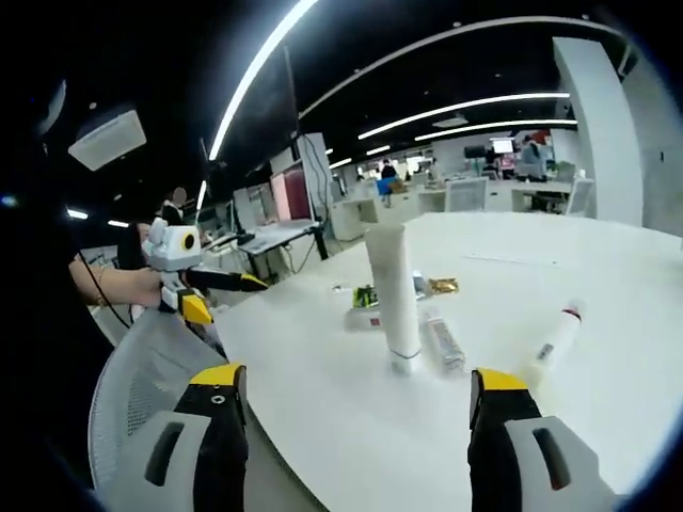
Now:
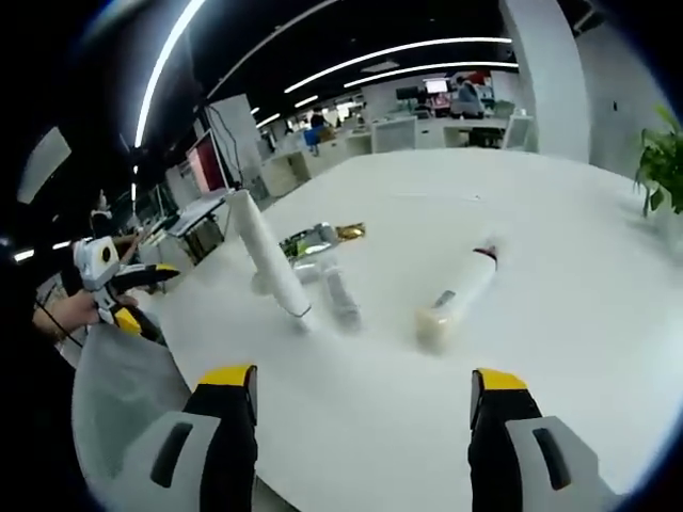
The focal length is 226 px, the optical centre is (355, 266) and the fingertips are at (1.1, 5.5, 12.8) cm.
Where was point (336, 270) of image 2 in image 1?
[441, 319]
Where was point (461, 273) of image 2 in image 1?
[556, 330]
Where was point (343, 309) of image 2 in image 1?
[449, 357]
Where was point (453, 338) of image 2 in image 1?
[544, 390]
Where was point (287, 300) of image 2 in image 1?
[403, 341]
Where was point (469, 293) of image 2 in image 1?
[562, 348]
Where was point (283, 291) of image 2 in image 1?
[401, 331]
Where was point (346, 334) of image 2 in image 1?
[448, 380]
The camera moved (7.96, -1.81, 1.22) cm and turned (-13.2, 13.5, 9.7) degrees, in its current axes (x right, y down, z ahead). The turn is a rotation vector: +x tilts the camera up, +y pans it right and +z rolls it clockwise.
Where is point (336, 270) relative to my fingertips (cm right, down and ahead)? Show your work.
In image 1: (441, 319)
Lens distortion: too large to triangulate
Depth ≈ 31.4 cm
Right of the camera = (x - centre x) * depth / focal length = (336 - 355) * 31.4 / 226 = -2.6 cm
Down from the camera = (y - centre y) * depth / focal length = (270 - 266) * 31.4 / 226 = 0.6 cm
Offset = (right, down, depth) - fingertips = (-2.6, 0.6, 31.4) - (1.1, 5.5, 12.8) = (-3.7, -4.9, 18.6) cm
Would closing now pinch that exact spot? no
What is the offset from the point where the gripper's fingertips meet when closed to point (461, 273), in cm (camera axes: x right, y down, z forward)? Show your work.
In image 1: (556, 330)
Lens distortion: too large to triangulate
Depth ≈ 23.0 cm
Right of the camera ≈ 11.7 cm
Down from the camera ≈ 0.8 cm
Offset = (right, down, depth) - fingertips = (11.7, 0.8, 23.0) - (1.1, 5.5, 12.8) = (10.6, -4.7, 10.2) cm
Would closing now pinch that exact spot? no
